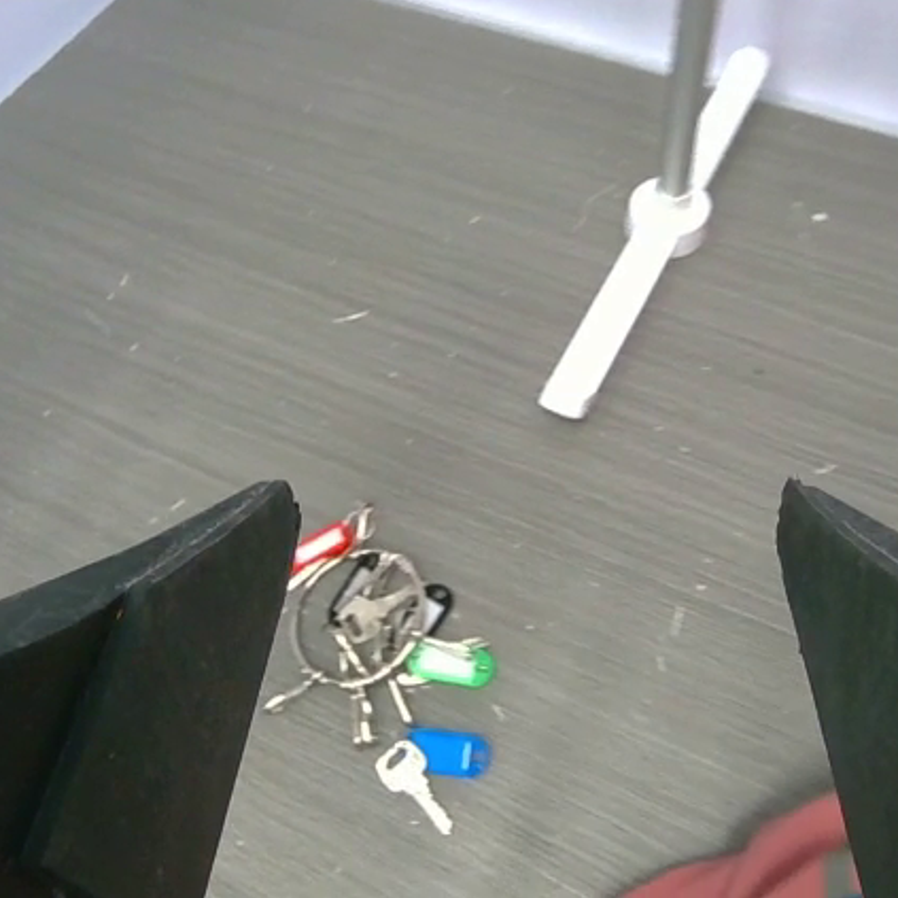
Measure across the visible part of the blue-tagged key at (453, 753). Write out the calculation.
True size ≈ 3.7 cm
Edge pixels: (421, 749), (488, 758)
Apparent size = √((488 - 421)² + (758 - 749)²) = 68 px
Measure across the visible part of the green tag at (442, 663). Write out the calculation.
True size ≈ 4.9 cm
Edge pixels: (409, 659), (495, 670)
Apparent size = √((495 - 409)² + (670 - 659)²) = 87 px
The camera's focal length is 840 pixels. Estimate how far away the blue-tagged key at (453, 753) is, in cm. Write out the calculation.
Depth = focal length × true size / apparent size = 840 × 3.7 / 68 = 45.7 cm
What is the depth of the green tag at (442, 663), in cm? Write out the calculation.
Depth = focal length × true size / apparent size = 840 × 4.9 / 87 = 47.3 cm
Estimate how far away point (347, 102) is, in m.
0.72
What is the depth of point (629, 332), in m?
0.58
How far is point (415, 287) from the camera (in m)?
0.62
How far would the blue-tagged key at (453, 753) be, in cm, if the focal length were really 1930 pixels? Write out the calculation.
Depth = focal length × true size / apparent size = 1930 × 3.7 / 68 = 105.0 cm
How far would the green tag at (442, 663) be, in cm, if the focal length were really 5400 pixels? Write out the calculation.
Depth = focal length × true size / apparent size = 5400 × 4.9 / 87 = 304.1 cm
